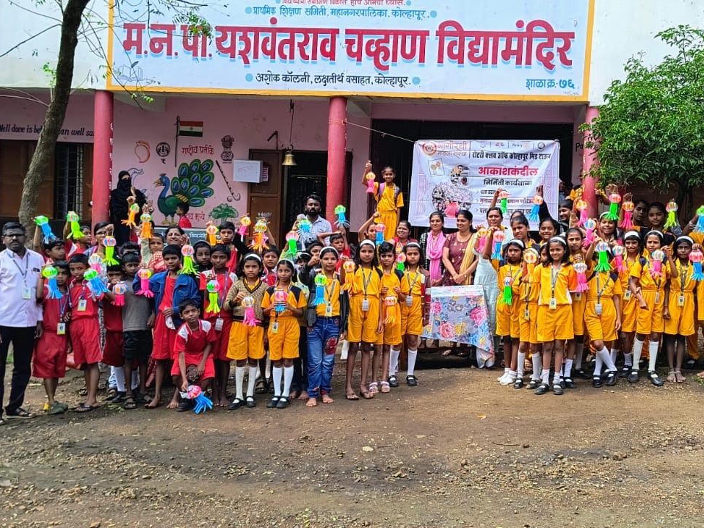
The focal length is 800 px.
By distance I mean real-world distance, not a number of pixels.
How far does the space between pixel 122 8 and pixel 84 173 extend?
3.21 m

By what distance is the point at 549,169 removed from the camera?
32.8ft

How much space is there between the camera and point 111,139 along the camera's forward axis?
11.1 meters

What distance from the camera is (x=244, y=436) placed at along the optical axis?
19.3 ft

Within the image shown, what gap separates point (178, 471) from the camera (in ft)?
17.0

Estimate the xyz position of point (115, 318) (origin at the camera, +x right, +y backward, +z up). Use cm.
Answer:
(-196, -685, -45)

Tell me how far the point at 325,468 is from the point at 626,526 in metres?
1.92

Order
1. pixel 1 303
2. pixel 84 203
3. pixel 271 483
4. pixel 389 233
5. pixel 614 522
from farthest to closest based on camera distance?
1. pixel 84 203
2. pixel 389 233
3. pixel 1 303
4. pixel 271 483
5. pixel 614 522

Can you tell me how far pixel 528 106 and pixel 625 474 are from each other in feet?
24.8

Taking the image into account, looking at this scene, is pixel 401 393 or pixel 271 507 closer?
pixel 271 507

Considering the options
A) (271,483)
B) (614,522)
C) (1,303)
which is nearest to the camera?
(614,522)

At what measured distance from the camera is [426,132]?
39.9ft

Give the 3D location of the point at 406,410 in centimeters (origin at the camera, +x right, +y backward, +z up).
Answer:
(45, -655, -119)

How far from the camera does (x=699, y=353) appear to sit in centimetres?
829

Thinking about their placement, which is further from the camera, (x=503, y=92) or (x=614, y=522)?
(x=503, y=92)

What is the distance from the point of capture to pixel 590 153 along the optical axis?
970 cm

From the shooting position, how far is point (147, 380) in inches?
280

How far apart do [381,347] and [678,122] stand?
11.8 ft

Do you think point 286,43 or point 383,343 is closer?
point 383,343

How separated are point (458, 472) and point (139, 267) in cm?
329

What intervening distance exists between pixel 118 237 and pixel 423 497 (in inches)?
297

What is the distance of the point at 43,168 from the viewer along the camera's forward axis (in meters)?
7.92

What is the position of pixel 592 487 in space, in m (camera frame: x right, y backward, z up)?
(1.44, -4.73, -1.34)
